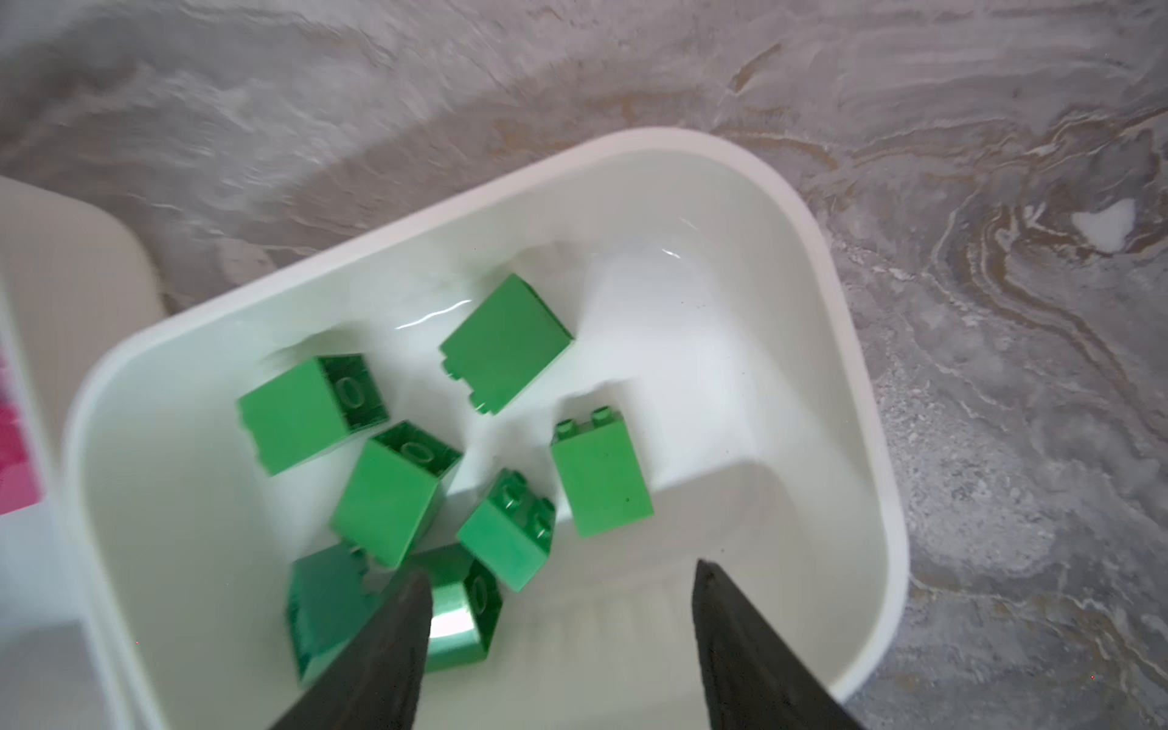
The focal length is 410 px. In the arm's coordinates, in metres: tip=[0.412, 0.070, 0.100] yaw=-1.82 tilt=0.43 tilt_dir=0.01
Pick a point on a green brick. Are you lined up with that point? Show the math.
Green brick: pixel (505, 533)
Where the gripper would land: (572, 481)
Gap right in the picture ≈ -0.024 m
Gap up in the picture ≈ -0.014 m
Picture right, in the arm's axes = (cos(yaw), sin(yaw)) = (cos(-1.82), sin(-1.82)) = (-0.247, -0.969)
Picture up, in the arm's axes = (-sin(yaw), cos(yaw)) = (0.969, -0.247)
Move = gap right × picture right + gap up × picture up = -0.024 × (-0.247, -0.969) + (-0.014) × (0.969, -0.247) = (-0.008, 0.027) m
Goal = tip + move = (0.412, 0.070) + (-0.008, 0.027) = (0.404, 0.097) m
Length of the move = √((-0.008)² + 0.027²) = 0.028 m
Lined up (within 0.02 m)? 0.028 ≥ 0.02, so no
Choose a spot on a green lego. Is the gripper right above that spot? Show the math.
Green lego: pixel (508, 340)
Where the gripper would land: (572, 481)
Gap right in the picture ≈ -0.023 m
Gap up in the picture ≈ 0.053 m
Picture right, in the arm's axes = (cos(yaw), sin(yaw)) = (cos(-1.82), sin(-1.82)) = (-0.247, -0.969)
Picture up, in the arm's axes = (-sin(yaw), cos(yaw)) = (0.969, -0.247)
Move = gap right × picture right + gap up × picture up = -0.023 × (-0.247, -0.969) + 0.053 × (0.969, -0.247) = (0.057, 0.009) m
Goal = tip + move = (0.412, 0.070) + (0.057, 0.009) = (0.469, 0.079) m
Length of the move = √(0.057² + 0.009²) = 0.058 m
Lined up (within 0.02 m)? 0.058 ≥ 0.02, so no
